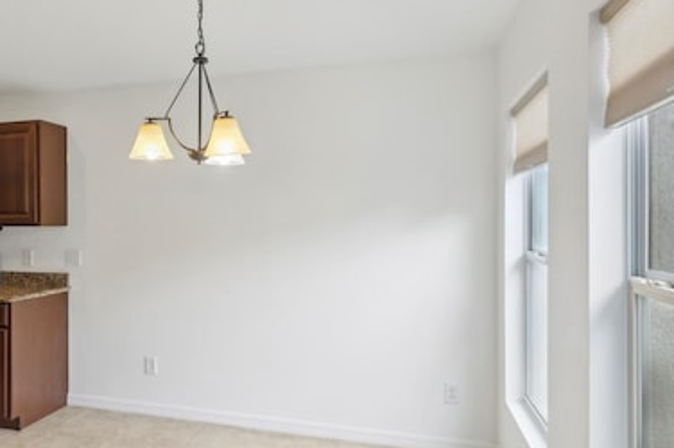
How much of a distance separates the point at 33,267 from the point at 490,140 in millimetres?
3524

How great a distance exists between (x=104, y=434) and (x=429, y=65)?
10.8ft

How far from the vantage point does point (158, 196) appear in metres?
3.53

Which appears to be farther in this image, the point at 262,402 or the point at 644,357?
the point at 262,402

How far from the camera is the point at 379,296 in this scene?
3.34m

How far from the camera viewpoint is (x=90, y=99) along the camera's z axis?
11.8ft

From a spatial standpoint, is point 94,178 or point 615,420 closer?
point 615,420

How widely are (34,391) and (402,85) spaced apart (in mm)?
3341

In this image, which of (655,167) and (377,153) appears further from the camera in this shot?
(377,153)

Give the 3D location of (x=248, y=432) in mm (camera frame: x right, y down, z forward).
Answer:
(-640, 1460, 3348)

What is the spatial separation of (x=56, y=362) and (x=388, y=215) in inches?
107

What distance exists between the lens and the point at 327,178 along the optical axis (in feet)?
11.1

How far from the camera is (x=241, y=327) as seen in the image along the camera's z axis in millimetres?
3437

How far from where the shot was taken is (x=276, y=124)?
342 centimetres

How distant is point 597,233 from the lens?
1.65 metres

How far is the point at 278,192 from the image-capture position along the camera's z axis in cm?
341

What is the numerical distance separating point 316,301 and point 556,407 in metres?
1.69

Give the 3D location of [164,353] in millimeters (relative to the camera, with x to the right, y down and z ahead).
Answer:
(-1315, 980, 3499)

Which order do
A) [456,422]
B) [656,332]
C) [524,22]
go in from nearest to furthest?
1. [656,332]
2. [524,22]
3. [456,422]

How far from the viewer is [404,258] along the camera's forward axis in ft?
10.9

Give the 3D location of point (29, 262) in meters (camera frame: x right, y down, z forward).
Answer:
(-2.53, 0.32, 3.63)

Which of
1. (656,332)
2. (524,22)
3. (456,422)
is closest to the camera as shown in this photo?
(656,332)

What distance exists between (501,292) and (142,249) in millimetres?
2467
